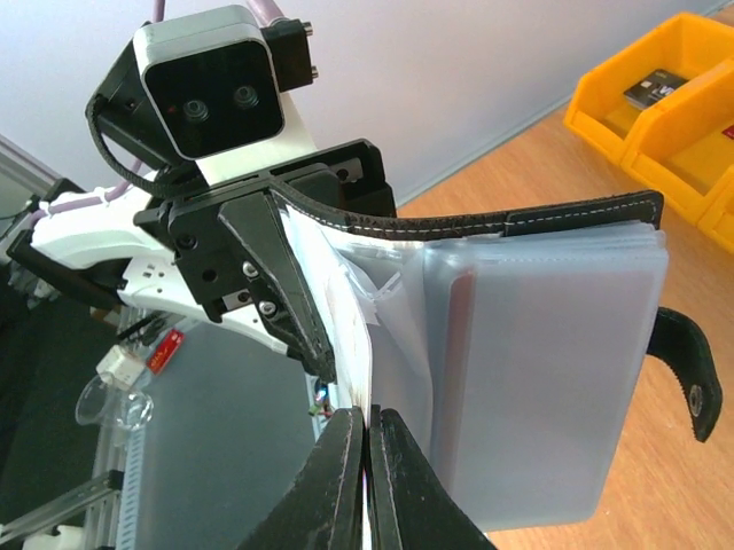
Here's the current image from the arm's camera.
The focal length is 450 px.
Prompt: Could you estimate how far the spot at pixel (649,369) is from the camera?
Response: That's 17.5 in.

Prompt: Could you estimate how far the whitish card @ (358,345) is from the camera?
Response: That's 3.9 in.

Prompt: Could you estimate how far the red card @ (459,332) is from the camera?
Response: That's 4.1 in.

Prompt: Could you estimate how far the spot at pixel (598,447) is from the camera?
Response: That's 4.5 in.

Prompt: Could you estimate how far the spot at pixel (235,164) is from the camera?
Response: That's 8.1 in.

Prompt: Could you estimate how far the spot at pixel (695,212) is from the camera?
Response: That's 18.4 in.

